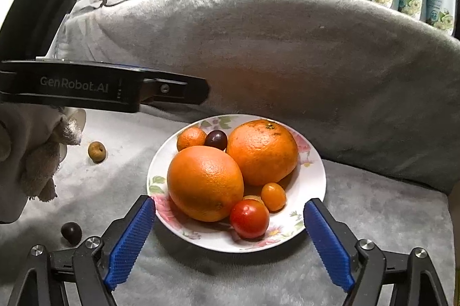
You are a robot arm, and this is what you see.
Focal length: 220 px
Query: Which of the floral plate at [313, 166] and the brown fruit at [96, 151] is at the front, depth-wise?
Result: The floral plate
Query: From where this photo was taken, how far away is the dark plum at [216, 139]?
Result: About 21.3 cm
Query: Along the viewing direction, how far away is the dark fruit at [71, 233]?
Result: About 16.1 cm
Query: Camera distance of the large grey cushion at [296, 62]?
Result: About 19.9 cm
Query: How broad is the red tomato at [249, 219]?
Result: About 3.0 cm
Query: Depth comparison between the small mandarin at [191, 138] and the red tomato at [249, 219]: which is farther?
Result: The small mandarin
